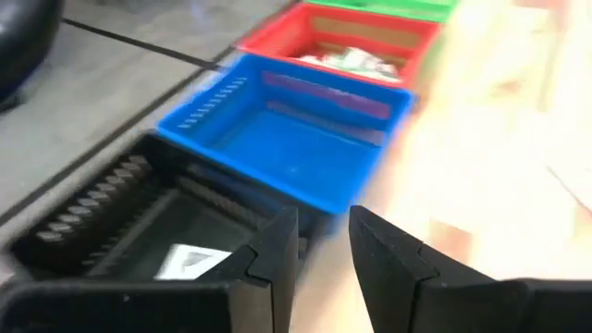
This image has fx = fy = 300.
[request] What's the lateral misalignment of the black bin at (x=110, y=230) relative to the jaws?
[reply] Probably 14.3 centimetres to the left.
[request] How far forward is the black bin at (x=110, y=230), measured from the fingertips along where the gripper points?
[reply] Close to 8.5 centimetres.
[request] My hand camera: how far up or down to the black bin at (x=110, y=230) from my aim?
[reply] Approximately 5.7 centimetres down.
